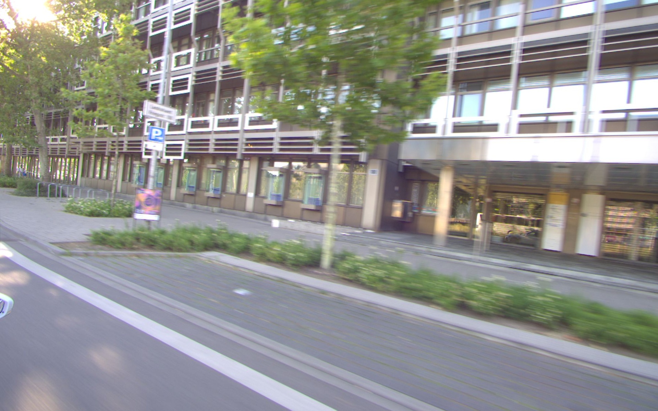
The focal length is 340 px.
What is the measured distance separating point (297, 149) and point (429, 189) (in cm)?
696

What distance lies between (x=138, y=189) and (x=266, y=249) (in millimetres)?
22291

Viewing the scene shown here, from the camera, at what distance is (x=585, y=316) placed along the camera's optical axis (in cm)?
468

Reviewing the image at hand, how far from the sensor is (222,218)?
1795cm

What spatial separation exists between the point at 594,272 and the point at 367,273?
21.5 feet

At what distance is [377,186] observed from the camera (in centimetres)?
1487

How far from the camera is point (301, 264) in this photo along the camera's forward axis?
7139 mm

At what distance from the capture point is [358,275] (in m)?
6.49

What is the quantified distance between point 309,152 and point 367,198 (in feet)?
11.2

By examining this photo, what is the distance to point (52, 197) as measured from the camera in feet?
66.8

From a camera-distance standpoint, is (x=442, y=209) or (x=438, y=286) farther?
(x=442, y=209)

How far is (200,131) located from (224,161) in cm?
220

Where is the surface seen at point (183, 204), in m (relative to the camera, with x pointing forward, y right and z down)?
(22.54, -9.78, -0.67)

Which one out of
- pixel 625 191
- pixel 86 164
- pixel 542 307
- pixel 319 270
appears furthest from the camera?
pixel 86 164

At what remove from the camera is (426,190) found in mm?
17019

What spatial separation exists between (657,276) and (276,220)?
48.3 ft

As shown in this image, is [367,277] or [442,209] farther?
[442,209]

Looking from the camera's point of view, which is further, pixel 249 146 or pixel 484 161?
pixel 249 146

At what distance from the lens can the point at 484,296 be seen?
207 inches

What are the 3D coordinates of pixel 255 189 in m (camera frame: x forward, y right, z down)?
(18.92, -4.19, -1.34)

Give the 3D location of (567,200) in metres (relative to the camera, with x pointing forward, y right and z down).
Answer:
(13.52, 9.48, -0.55)

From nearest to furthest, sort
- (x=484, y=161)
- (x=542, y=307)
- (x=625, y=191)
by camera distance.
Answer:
1. (x=542, y=307)
2. (x=484, y=161)
3. (x=625, y=191)

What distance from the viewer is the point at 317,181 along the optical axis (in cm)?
1639
